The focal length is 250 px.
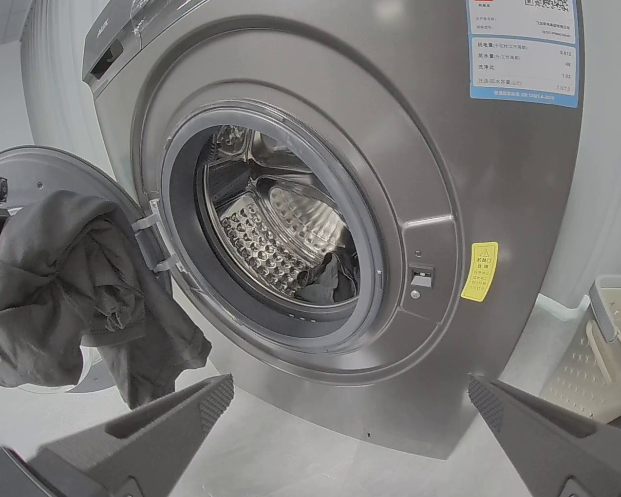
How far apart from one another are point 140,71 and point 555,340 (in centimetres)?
106.5

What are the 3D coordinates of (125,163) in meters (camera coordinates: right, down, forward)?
(-0.293, -0.131, 0.345)

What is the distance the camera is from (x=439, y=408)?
27.5cm

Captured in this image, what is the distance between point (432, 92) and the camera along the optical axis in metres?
0.127

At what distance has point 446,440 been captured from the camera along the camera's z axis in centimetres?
31.7

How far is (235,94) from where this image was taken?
205mm

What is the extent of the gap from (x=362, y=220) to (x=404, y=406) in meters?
0.283

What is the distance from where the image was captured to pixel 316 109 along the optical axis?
17.9 cm

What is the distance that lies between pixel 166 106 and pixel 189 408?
1.022ft

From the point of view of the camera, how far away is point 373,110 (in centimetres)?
15.6

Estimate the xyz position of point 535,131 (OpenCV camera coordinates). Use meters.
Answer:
(0.128, -0.070, 0.105)

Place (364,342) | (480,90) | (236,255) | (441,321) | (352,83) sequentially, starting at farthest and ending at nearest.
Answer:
(236,255)
(364,342)
(441,321)
(352,83)
(480,90)

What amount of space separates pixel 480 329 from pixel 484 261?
0.074m

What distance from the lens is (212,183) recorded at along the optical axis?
47.4 cm

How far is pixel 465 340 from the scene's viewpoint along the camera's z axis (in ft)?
0.666

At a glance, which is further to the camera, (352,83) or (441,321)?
(441,321)

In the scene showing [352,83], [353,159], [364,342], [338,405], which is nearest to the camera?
[352,83]

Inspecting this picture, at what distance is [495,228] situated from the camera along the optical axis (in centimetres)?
14.5

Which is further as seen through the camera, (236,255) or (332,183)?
(236,255)

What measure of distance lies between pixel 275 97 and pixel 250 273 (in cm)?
33.1

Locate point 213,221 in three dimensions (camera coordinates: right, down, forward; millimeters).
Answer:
(-169, -47, 433)

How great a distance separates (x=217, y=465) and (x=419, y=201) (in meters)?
0.673

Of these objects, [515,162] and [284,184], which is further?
[284,184]
